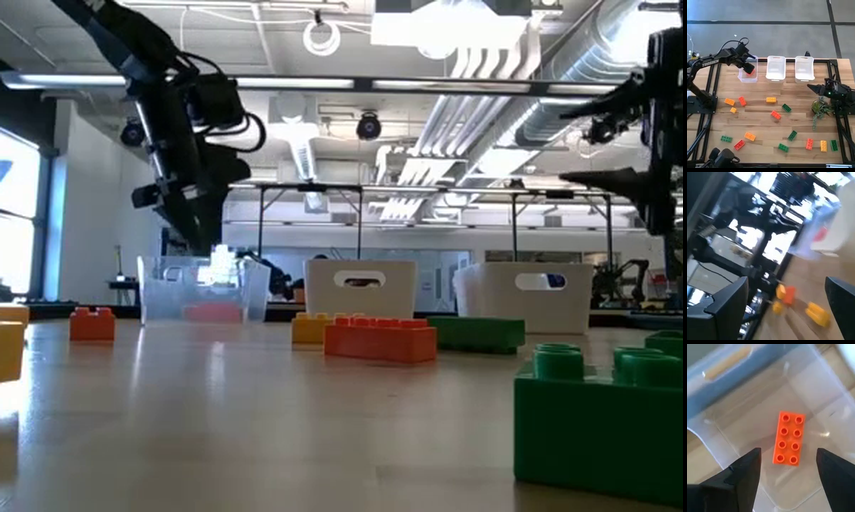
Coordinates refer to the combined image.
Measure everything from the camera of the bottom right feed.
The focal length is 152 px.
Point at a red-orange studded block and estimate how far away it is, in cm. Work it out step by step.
Location: (787, 437)
Edge pixels: (785, 464), (792, 413)
Apparent size = √((792 − 785)² + (464 − 413)²) = 51 px
True size ≈ 6.2 cm
Distance = focal length × true size ÷ apparent size = 152 × 6.2 ÷ 51 = 18.5 cm
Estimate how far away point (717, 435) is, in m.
0.201
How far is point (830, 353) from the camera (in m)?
0.215
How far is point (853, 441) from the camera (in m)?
0.209
